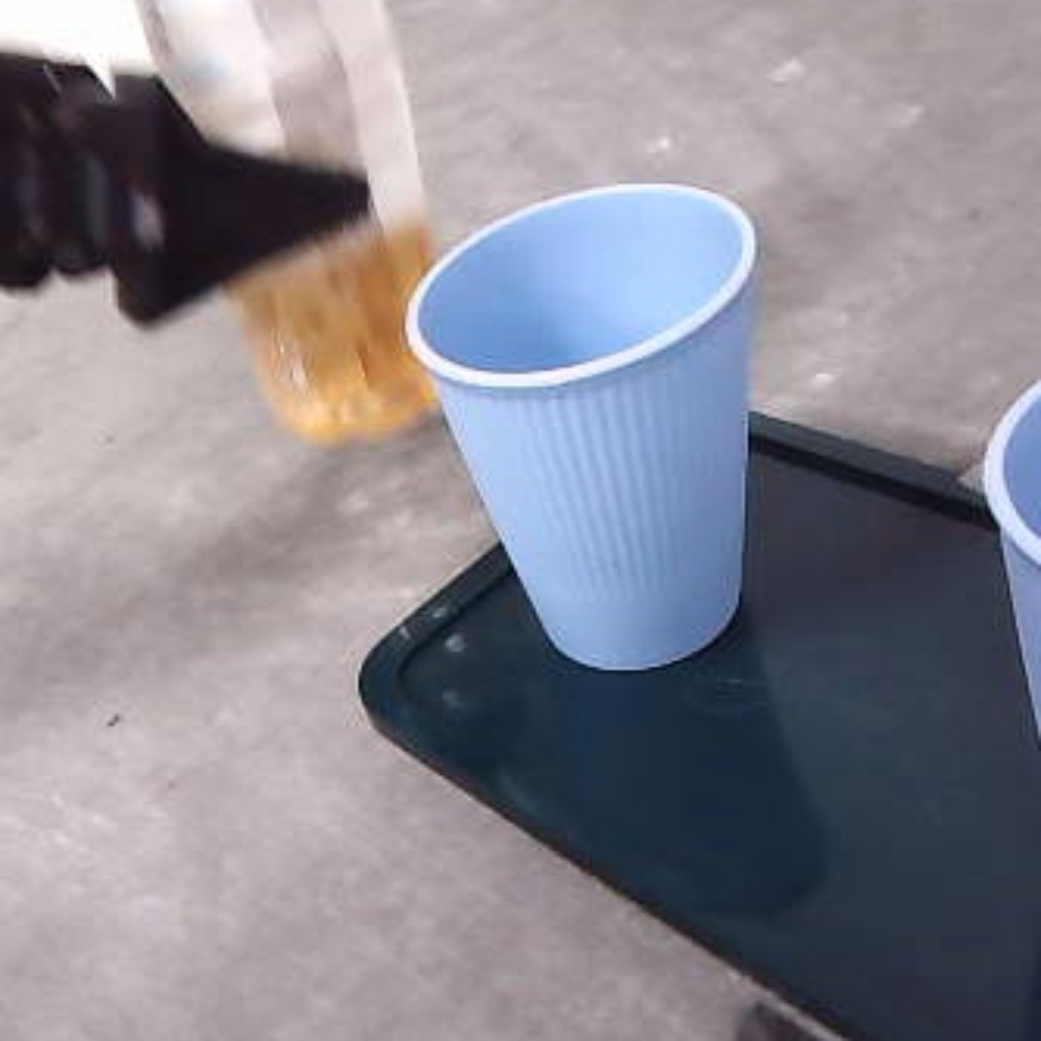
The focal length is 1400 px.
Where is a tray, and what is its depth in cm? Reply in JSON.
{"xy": [815, 790], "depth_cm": 34.4}
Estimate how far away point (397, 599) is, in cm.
45.2
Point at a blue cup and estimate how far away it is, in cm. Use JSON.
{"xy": [581, 335], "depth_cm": 37.6}
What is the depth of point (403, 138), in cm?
39.7
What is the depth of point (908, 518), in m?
0.398
